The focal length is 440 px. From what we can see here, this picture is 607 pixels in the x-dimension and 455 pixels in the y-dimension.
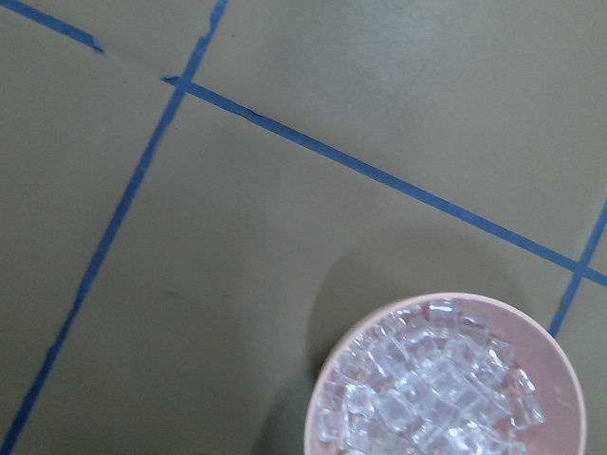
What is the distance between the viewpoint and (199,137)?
0.388 meters

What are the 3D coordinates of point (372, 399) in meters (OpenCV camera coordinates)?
(0.053, 0.136, 0.343)

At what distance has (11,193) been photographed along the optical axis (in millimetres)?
377

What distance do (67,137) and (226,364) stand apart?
0.242 metres

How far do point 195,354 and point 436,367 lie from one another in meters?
0.205

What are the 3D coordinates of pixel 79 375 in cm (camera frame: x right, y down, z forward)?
(-19.7, 13.1, 38.2)

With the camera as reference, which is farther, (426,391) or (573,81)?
(573,81)

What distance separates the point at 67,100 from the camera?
1.245 feet

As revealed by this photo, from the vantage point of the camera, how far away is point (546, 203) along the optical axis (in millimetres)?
412

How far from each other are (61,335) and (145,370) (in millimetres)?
79

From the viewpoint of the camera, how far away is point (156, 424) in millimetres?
387

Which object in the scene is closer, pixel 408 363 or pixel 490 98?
pixel 408 363

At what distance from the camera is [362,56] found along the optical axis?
0.398 m

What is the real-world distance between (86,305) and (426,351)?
29.0 centimetres

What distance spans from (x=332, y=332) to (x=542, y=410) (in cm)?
18.0

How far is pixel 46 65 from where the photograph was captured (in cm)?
37.8

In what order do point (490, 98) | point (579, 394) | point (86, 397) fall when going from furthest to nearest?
point (490, 98), point (86, 397), point (579, 394)

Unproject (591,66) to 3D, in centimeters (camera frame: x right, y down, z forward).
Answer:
(27.2, -15.1, 41.5)

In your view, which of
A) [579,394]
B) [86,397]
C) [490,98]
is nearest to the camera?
[579,394]

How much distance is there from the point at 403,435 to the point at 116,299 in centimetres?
26.7

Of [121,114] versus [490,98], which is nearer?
[121,114]

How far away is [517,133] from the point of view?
16.13 inches

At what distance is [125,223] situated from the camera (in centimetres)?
38.4
